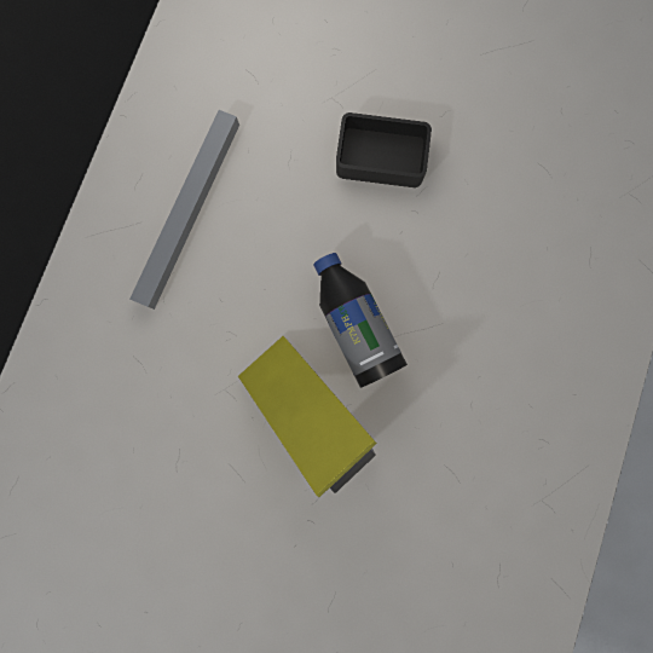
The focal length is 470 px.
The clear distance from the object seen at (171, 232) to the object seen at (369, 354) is 16.0 centimetres.
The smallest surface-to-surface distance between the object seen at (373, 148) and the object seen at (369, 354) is 10.3 centimetres.
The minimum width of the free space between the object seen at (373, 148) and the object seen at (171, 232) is 12.8 centimetres.
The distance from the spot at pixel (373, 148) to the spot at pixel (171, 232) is 26.6 centimetres.
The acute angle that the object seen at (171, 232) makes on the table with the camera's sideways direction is 67°.
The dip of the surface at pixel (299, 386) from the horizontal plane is 38°.
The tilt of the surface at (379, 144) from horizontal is 0°.
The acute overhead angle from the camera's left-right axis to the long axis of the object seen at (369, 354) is 64°.
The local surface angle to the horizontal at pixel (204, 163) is 1°.
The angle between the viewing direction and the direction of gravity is 7°.
